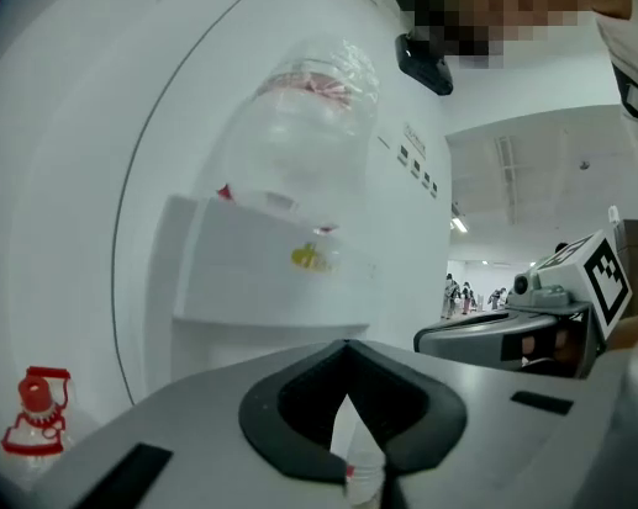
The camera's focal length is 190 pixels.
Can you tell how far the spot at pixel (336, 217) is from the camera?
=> 29.2 cm.
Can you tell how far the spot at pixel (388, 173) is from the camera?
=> 72.3 cm.
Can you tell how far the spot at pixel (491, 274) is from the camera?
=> 478.8 cm.
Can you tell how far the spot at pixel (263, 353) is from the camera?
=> 20.2 cm.
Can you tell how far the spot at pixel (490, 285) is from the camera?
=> 475.3 cm.
